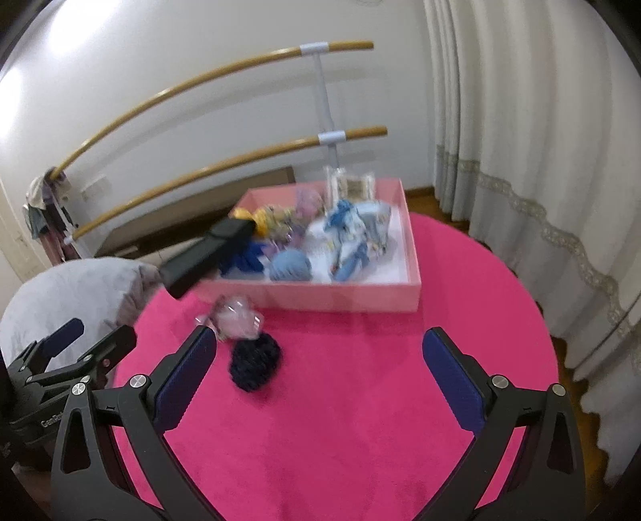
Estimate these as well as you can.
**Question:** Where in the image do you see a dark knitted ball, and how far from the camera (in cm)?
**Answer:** (254, 367), 21.0 centimetres

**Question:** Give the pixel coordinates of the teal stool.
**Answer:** Teal stool not found

